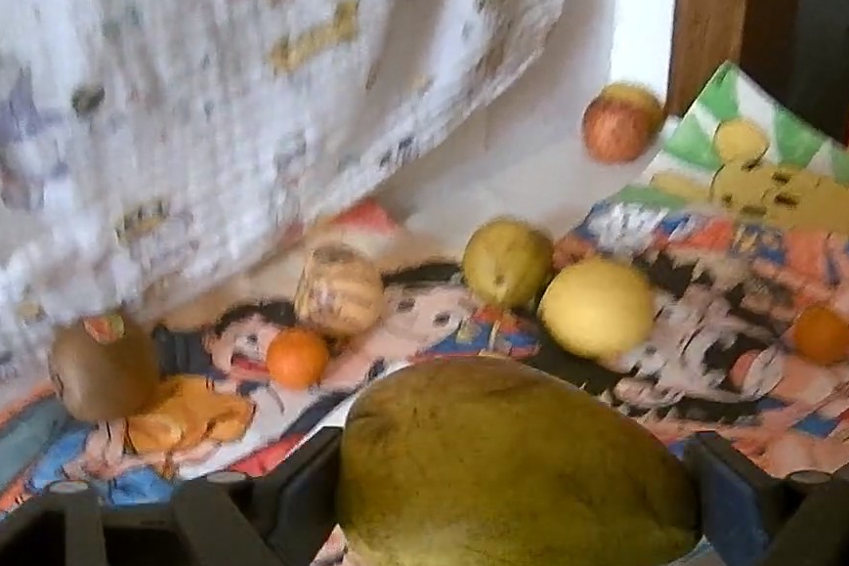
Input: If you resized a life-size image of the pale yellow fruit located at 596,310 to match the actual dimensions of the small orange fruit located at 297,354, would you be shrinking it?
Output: yes
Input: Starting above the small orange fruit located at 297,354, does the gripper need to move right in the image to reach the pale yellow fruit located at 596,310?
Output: yes
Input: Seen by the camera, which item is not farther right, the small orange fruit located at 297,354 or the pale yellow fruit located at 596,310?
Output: the small orange fruit
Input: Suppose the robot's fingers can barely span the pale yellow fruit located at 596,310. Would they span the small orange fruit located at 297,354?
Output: yes
